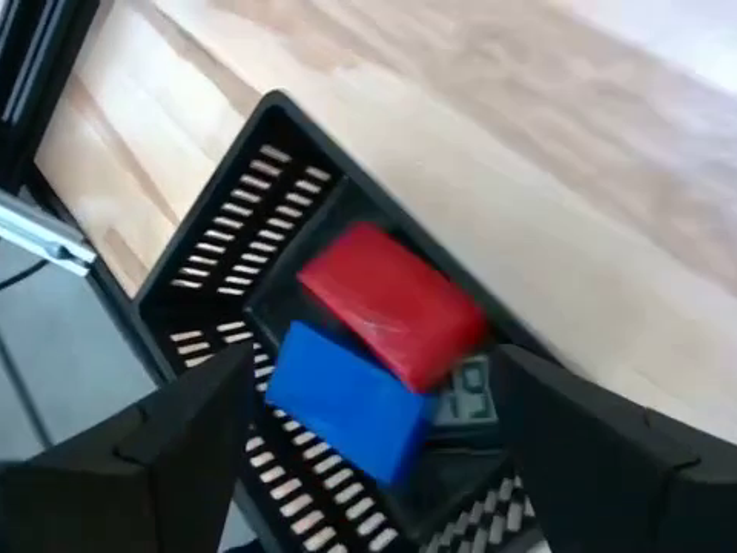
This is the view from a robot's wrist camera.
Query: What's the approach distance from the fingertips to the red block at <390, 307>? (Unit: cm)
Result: 6.1 centimeters
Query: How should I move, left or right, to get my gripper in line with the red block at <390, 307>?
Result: right
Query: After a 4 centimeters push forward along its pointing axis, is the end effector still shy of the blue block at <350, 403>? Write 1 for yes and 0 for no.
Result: 1
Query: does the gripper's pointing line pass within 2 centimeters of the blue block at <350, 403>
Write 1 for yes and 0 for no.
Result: 0
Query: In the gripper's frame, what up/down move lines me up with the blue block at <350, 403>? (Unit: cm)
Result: down by 5.1 centimeters
